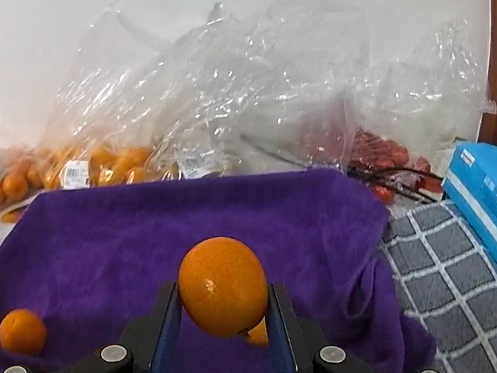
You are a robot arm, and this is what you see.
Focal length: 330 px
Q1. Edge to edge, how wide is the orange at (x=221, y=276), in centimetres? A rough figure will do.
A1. Maybe 3 centimetres.

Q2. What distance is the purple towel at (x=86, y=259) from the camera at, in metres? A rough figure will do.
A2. Roughly 0.29 metres.

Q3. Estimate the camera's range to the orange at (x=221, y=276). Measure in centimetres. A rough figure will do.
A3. 10 centimetres or so.

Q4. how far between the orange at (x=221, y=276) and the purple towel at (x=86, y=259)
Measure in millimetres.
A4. I'd say 229 millimetres.

